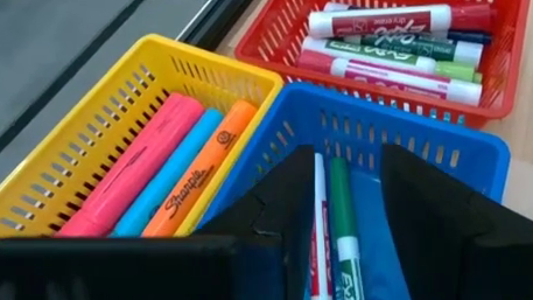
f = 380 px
Where would the yellow basket near (29, 206) land, bottom or top, once the image is given a quarter-turn clockwise? -> top
Nudging the yellow basket near (29, 206) so it sits further from the image's vertical centre line means moving it which way, left or right? -> left
